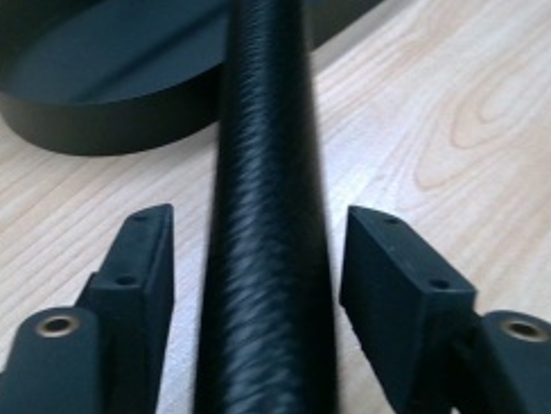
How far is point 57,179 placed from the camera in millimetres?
213

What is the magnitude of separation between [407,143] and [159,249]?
0.161 m

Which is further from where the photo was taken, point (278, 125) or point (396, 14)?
point (396, 14)

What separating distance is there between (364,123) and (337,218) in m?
0.058

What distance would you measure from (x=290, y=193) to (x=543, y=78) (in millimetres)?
204

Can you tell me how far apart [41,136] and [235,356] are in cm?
18.5

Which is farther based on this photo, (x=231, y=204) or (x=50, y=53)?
(x=50, y=53)

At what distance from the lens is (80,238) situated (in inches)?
7.55

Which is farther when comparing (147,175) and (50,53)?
(50,53)

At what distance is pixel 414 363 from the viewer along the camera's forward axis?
0.078 m

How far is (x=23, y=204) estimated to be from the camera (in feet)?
0.668

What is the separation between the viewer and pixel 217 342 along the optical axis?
7.7 cm

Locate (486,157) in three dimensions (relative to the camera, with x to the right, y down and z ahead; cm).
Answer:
(8.7, -2.1, 21.8)

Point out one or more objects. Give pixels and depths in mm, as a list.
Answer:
- bar (265, 227): 91 mm

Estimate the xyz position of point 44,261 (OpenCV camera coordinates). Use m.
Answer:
(-0.092, 0.022, 0.185)

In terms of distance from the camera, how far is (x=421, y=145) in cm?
22.3

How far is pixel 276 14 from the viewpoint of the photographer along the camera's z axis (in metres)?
0.165

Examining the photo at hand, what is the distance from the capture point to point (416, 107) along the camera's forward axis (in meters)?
0.240
